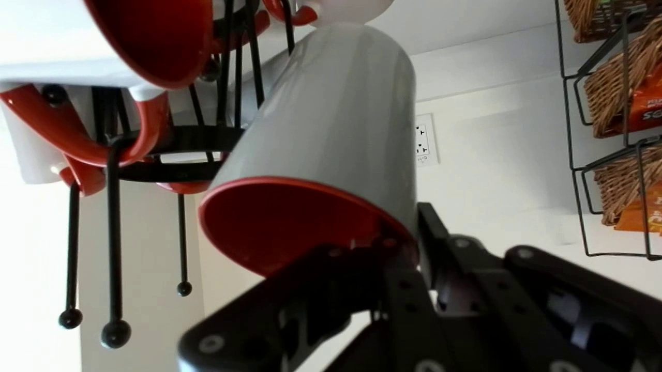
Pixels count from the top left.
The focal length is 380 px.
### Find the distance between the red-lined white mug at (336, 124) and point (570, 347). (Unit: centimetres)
around 9.7 cm

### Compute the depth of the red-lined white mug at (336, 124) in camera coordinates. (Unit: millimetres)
around 140 mm

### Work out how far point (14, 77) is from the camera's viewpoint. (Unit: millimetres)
around 155 mm

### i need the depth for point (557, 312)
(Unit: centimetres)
around 11.0 cm

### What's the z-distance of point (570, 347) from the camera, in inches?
around 3.0 in

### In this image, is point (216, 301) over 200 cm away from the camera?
no

